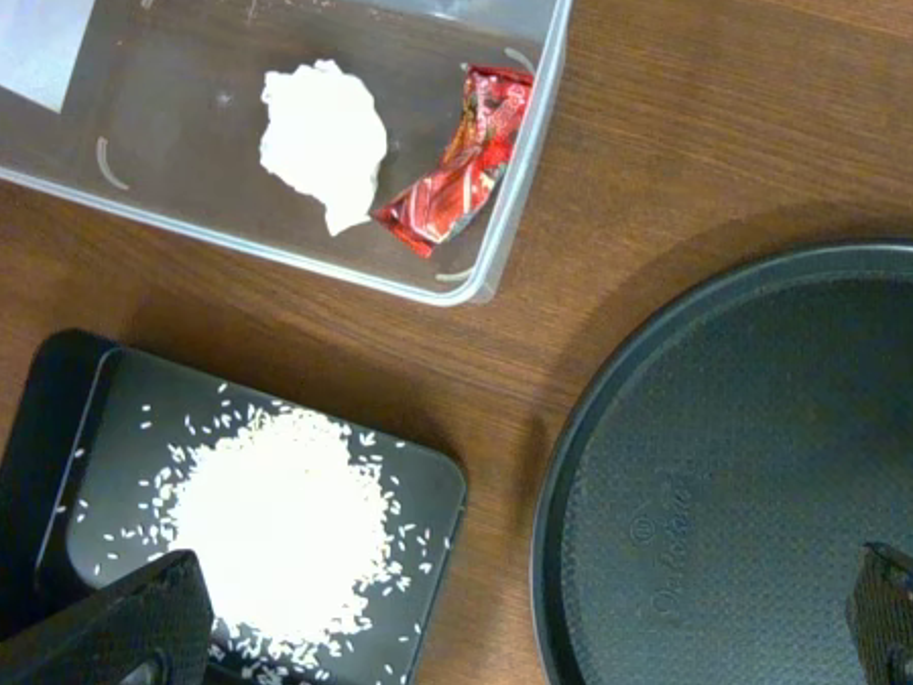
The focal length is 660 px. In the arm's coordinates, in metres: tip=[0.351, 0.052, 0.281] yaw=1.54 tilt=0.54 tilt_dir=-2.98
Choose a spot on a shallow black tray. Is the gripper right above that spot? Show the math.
Shallow black tray: at (879, 391)
Going straight down, the gripper lands at: (591, 446)
Offset right in the image ≈ 0.160 m
Offset up in the image ≈ 0.033 m
Image right, in the arm's axes = (cos(yaw), sin(yaw)) = (cos(1.54), sin(1.54)) = (0.031, 1.000)
Image up, in the arm's axes = (-sin(yaw), cos(yaw)) = (-1.000, 0.031)
Move = offset right × image right + offset up × image up = 0.160 × (0.031, 1.000) + 0.033 × (-1.000, 0.031) = (-0.028, 0.161) m
Target = tip + move = (0.351, 0.052) + (-0.028, 0.161) = (0.323, 0.213) m
Length of the move = √((-0.028)² + 0.161²) = 0.163 m
Lined up (within 0.02 m)? 0.163 ≥ 0.02, so no
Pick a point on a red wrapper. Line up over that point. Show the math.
Red wrapper: at (436, 206)
Going straight down, the gripper lands at: (591, 446)
Offset right in the image ≈ -0.088 m
Offset up in the image ≈ 0.135 m
Image right, in the arm's axes = (cos(yaw), sin(yaw)) = (cos(1.54), sin(1.54)) = (0.031, 1.000)
Image up, in the arm's axes = (-sin(yaw), cos(yaw)) = (-1.000, 0.031)
Move = offset right × image right + offset up × image up = -0.088 × (0.031, 1.000) + 0.135 × (-1.000, 0.031) = (-0.138, -0.084) m
Target = tip + move = (0.351, 0.052) + (-0.138, -0.084) = (0.213, -0.032) m
Length of the move = √((-0.138)² + (-0.084)²) = 0.162 m
Lined up before the move (within 0.02 m)? 0.162 ≥ 0.02, so no
